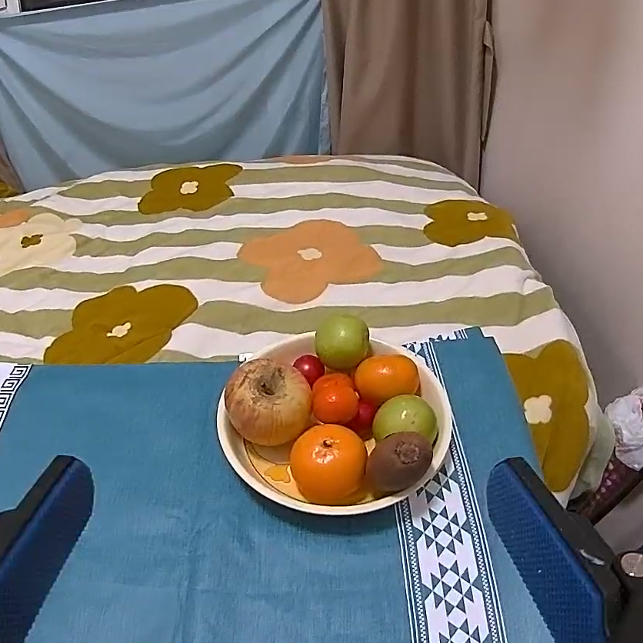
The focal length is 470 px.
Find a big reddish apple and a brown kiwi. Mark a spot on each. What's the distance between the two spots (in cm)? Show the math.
Big reddish apple: pixel (268, 401), depth ~ 36.7 cm
Brown kiwi: pixel (400, 460), depth ~ 31.1 cm
Gap across the image ~ 9.9 cm
Depth gap = 36.7 - 31.1 = 5.6 cm
Straight-line distance = sqrt(gap across the image**2 + depth gap**2) = sqrt(9.9**2 + 5.6**2) = 11.4 cm
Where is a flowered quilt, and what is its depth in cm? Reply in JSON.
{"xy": [208, 243], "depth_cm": 102.4}
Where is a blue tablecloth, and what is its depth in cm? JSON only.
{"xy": [223, 611], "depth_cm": 30.0}
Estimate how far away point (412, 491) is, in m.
0.332
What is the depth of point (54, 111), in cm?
142.0
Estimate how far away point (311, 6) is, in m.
1.280
